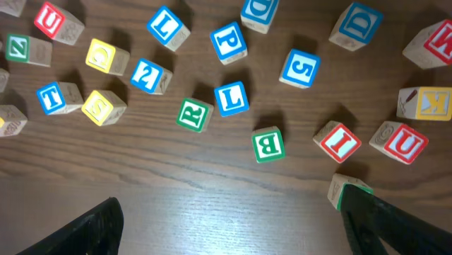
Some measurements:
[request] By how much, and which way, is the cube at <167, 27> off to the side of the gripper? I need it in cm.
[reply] Should be 6.0 centimeters left.
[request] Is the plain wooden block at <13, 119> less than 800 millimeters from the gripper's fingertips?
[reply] yes
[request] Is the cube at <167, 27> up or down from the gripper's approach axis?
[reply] The gripper should go up.
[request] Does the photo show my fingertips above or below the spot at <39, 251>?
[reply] The fingertips appear above the spot at <39, 251> in the photo.
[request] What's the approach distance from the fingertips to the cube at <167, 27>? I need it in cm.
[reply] 18.4 centimeters from the fingertips.
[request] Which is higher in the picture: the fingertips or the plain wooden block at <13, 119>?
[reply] The plain wooden block at <13, 119> is higher in the picture.
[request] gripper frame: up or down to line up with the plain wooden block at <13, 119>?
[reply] You'd move down.
